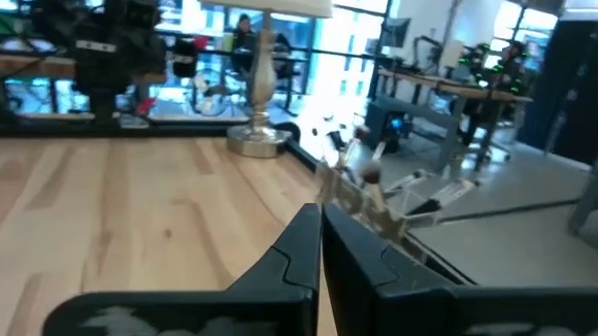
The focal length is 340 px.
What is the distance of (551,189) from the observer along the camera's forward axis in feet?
10.695

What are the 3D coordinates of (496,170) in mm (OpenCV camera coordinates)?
(2113, 27, 3601)

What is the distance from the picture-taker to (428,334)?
0.044 meters

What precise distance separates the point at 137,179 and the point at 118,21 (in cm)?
24.7

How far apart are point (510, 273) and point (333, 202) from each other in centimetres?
187.8

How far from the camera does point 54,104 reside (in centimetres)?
231.4

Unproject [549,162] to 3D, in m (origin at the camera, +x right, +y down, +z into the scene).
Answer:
(3.124, -0.071, 4.196)

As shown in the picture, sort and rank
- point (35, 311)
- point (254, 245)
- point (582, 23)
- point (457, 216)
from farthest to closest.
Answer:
1. point (582, 23)
2. point (457, 216)
3. point (254, 245)
4. point (35, 311)

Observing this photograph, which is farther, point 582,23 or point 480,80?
point 582,23

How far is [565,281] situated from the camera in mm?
1866

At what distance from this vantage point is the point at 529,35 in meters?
4.206

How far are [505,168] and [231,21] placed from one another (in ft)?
11.850

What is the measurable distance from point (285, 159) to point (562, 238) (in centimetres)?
252.4

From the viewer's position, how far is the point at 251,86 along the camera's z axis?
666 mm

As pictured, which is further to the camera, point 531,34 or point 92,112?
point 531,34

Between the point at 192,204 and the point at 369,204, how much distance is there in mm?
244

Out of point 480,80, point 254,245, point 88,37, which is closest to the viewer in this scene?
point 254,245

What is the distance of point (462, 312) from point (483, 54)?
391.1cm

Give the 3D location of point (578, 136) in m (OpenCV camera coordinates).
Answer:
(3.430, -0.385, 4.112)

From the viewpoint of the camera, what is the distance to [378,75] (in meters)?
4.146

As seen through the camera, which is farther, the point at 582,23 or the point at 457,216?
the point at 582,23

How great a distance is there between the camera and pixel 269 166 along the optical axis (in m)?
0.642

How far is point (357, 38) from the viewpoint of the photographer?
4.748 metres
